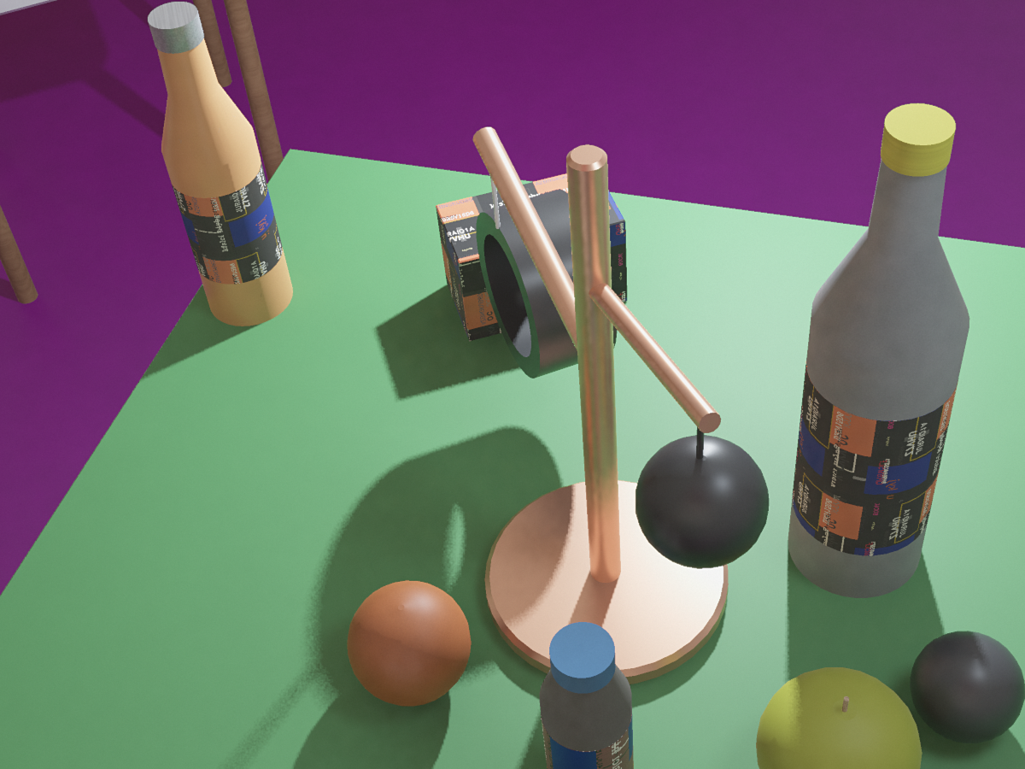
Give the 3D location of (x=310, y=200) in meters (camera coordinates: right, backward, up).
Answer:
(-0.154, -1.109, 0.140)

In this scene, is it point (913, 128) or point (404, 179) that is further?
point (404, 179)

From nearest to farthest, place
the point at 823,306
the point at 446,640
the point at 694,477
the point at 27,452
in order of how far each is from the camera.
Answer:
the point at 694,477 < the point at 823,306 < the point at 446,640 < the point at 27,452

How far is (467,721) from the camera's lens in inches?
31.02

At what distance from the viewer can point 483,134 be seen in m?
0.779

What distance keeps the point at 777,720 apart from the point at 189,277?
58.64 inches

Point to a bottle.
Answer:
[218,178]

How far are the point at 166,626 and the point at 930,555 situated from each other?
446 mm

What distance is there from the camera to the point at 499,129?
2224 millimetres

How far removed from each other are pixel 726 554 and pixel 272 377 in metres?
0.462

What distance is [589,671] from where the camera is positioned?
0.652 m

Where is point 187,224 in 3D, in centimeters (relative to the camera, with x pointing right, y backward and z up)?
(-21.5, -96.3, 10.6)

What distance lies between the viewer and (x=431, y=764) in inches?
30.38

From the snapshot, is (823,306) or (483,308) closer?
(823,306)

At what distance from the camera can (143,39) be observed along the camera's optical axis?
2473 millimetres

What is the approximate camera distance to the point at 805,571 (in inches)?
32.78

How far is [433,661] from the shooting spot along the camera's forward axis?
756 mm

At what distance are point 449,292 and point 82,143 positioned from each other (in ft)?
4.719
